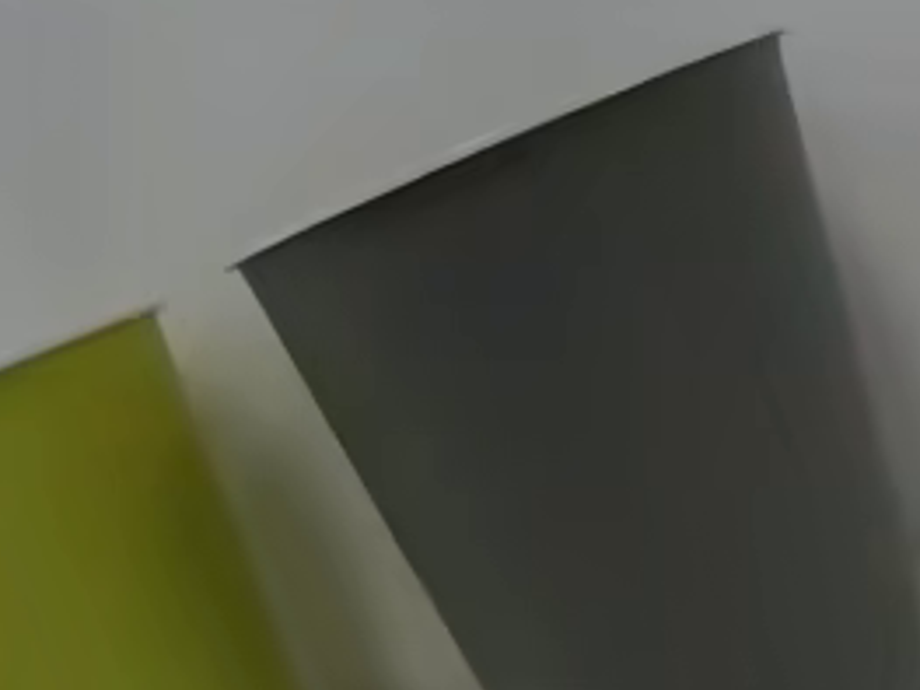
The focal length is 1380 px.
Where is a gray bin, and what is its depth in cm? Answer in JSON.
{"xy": [624, 457], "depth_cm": 41.1}
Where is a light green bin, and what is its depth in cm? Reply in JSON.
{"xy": [61, 590], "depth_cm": 49.5}
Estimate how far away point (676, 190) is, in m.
0.396
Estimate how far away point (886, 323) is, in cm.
57.2
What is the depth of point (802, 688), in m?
0.440
